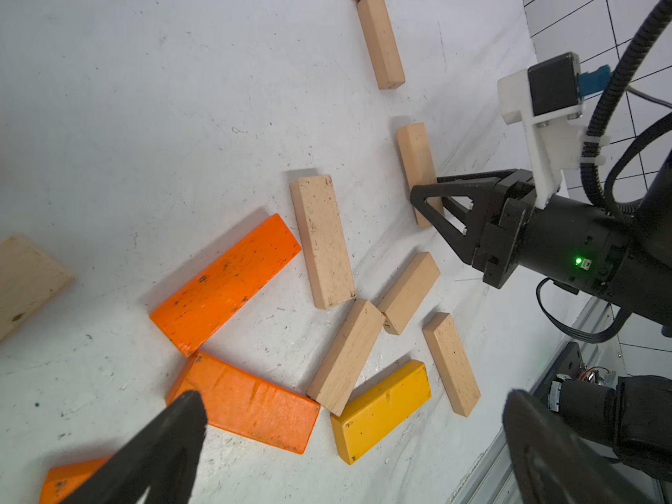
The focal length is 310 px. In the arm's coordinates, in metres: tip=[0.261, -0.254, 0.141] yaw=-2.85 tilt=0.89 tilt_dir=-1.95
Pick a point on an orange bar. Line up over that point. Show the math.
Orange bar: pixel (206, 302)
Where the gripper would land: (223, 347)
Gap right in the picture: about -0.014 m
Gap up in the picture: about 0.025 m
Picture right, in the arm's axes = (cos(yaw), sin(yaw)) = (cos(-2.85), sin(-2.85)) = (-0.958, -0.287)
Picture up, in the arm's axes = (-sin(yaw), cos(yaw)) = (0.287, -0.958)
Move = gap right * picture right + gap up * picture up = -0.014 * (-0.958, -0.287) + 0.025 * (0.287, -0.958) = (0.021, -0.020) m
Target = tip + move = (0.261, -0.254) + (0.021, -0.020) = (0.282, -0.274) m
Length of the move = sqrt(0.021^2 + (-0.020)^2) = 0.029 m
Already lined up (within 0.02 m)? 0.029 >= 0.02, so no
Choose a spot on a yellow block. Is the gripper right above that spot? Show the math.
Yellow block: pixel (385, 406)
Where the gripper would land: (223, 347)
Gap right in the picture: about 0.120 m
Gap up in the picture: about -0.050 m
Picture right, in the arm's axes = (cos(yaw), sin(yaw)) = (cos(-2.85), sin(-2.85)) = (-0.958, -0.287)
Picture up, in the arm's axes = (-sin(yaw), cos(yaw)) = (0.287, -0.958)
Move = gap right * picture right + gap up * picture up = 0.120 * (-0.958, -0.287) + (-0.050) * (0.287, -0.958) = (-0.129, 0.013) m
Target = tip + move = (0.261, -0.254) + (-0.129, 0.013) = (0.132, -0.241) m
Length of the move = sqrt((-0.129)^2 + 0.013^2) = 0.130 m
Lined up (within 0.02 m)? 0.130 >= 0.02, so no
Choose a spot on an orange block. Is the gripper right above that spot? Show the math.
Orange block: pixel (253, 408)
Where the gripper would land: (223, 347)
Gap right in the picture: about 0.016 m
Gap up in the picture: about -0.032 m
Picture right, in the arm's axes = (cos(yaw), sin(yaw)) = (cos(-2.85), sin(-2.85)) = (-0.958, -0.287)
Picture up, in the arm's axes = (-sin(yaw), cos(yaw)) = (0.287, -0.958)
Move = gap right * picture right + gap up * picture up = 0.016 * (-0.958, -0.287) + (-0.032) * (0.287, -0.958) = (-0.025, 0.026) m
Target = tip + move = (0.261, -0.254) + (-0.025, 0.026) = (0.236, -0.228) m
Length of the move = sqrt((-0.025)^2 + 0.026^2) = 0.036 m
Lined up (within 0.02 m)? 0.036 >= 0.02, so no
